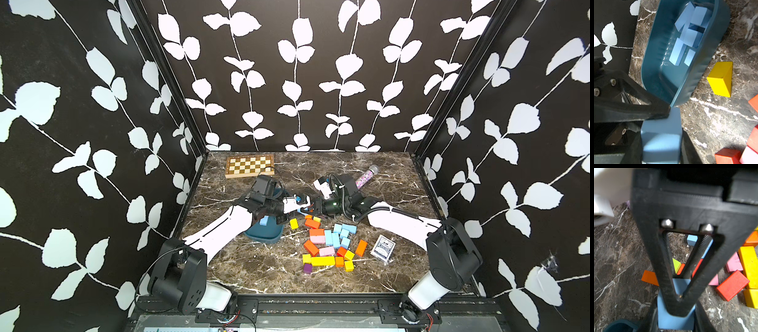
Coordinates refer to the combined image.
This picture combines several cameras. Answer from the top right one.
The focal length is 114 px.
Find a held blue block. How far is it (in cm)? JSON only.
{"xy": [661, 137], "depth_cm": 8.1}
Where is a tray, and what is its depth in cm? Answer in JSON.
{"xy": [697, 75], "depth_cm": 21.8}
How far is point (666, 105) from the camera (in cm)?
10.1
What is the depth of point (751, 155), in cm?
15.7
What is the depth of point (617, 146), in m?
0.11
